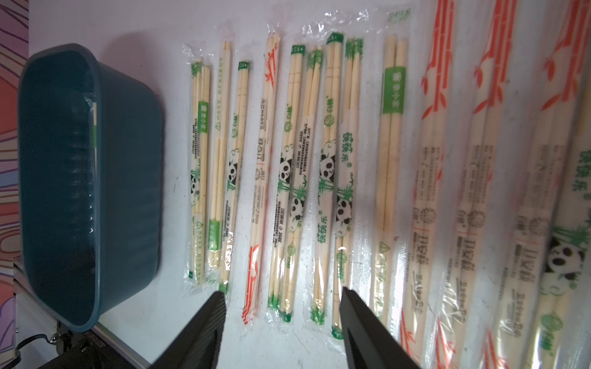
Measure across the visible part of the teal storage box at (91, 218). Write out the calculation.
Actual size ≈ 22.0 cm
Edges: (89, 51), (93, 325)
Size in pixels = sqrt((93 - 89)^2 + (325 - 51)^2) = 274 px
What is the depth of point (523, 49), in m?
0.111
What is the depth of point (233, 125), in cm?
18.8
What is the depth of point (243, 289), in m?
0.197
